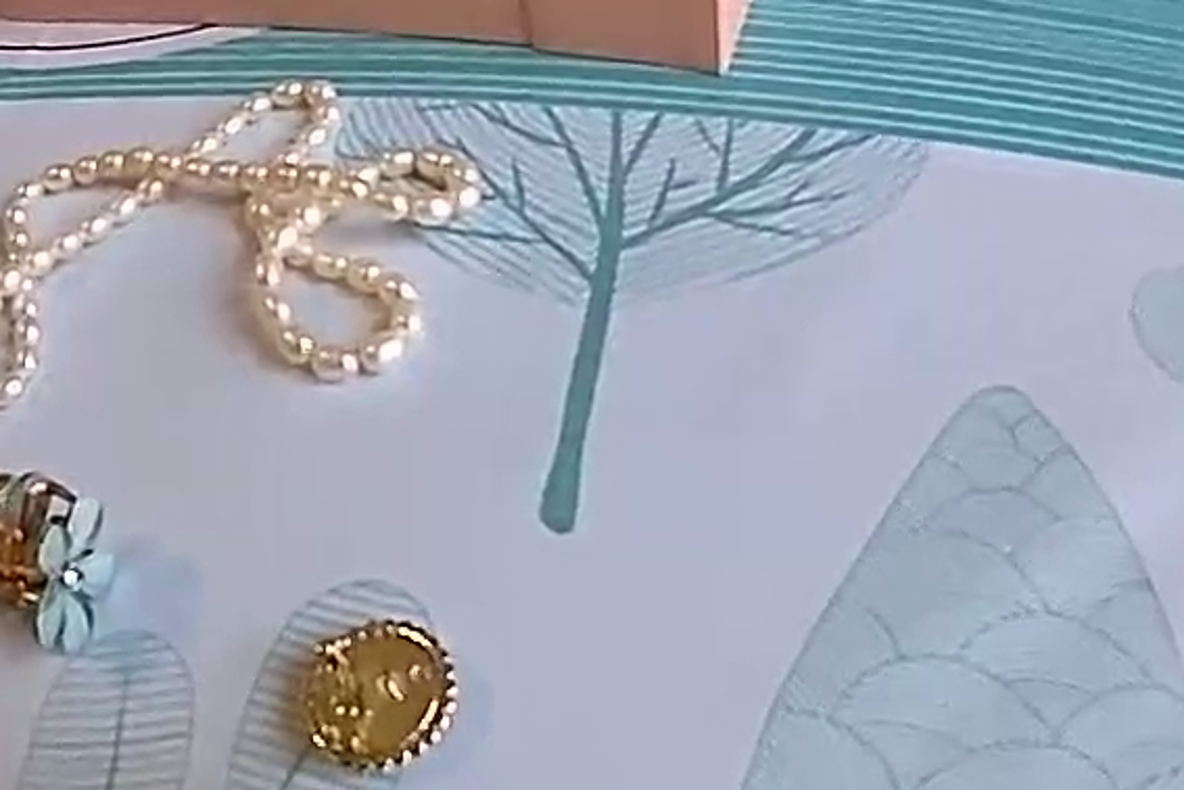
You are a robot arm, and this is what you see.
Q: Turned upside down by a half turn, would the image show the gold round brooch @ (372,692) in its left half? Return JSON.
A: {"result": "no"}
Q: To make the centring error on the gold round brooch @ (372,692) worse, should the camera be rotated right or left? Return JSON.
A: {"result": "right"}
